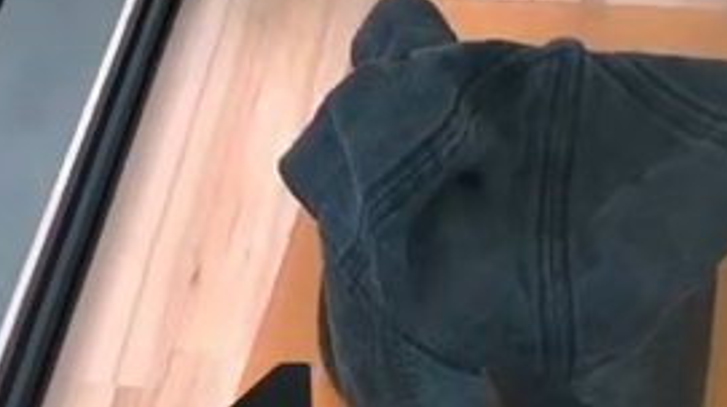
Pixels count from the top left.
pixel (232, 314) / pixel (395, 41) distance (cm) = 16.7
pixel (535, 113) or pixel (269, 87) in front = pixel (535, 113)
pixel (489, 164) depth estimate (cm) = 32.0
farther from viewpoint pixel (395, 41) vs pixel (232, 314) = pixel (232, 314)
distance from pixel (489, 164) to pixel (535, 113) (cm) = 2.5
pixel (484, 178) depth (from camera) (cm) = 32.0
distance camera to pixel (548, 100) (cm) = 32.4
